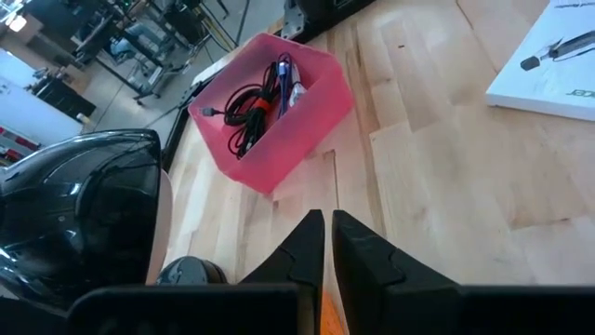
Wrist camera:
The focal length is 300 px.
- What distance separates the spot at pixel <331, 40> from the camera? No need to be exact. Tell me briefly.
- Roughly 20 inches.
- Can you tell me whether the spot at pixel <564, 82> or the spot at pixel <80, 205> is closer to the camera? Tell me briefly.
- The spot at pixel <80, 205>, by the look of it.
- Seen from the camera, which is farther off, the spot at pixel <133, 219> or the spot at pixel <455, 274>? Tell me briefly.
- The spot at pixel <455, 274>.
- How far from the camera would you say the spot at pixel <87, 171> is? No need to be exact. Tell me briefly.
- Maybe 7 inches.
